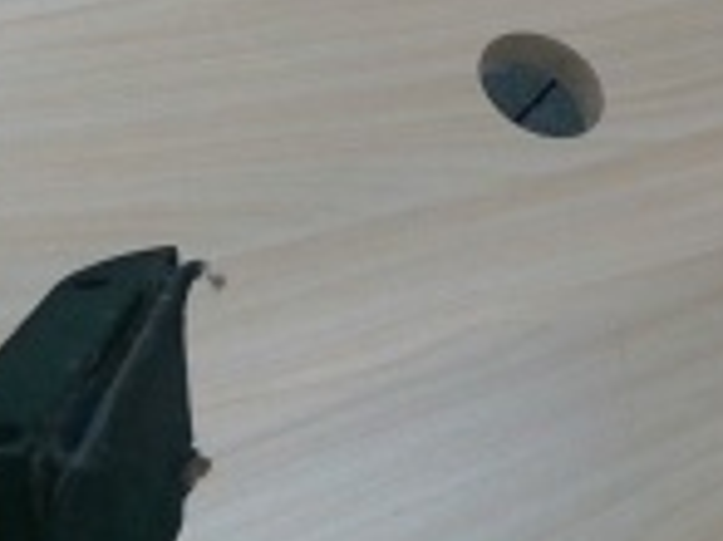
In this image, the depth of the spot at pixel <169, 307> is roughly 0.091 m.
Relative to the camera, the spot at pixel <710, 27> sits at a depth of 0.430 m.
The camera sees the spot at pixel <150, 469> at a depth of 0.088 m.
Of the spot at pixel <238, 361> and the spot at pixel <218, 51>, the one with the larger depth is the spot at pixel <218, 51>.
The segment joining the spot at pixel <710, 27> and the spot at pixel <150, 469> has a length of 0.395 m.
As the crow flies, the spot at pixel <169, 307> to the spot at pixel <218, 51> is 0.279 m.
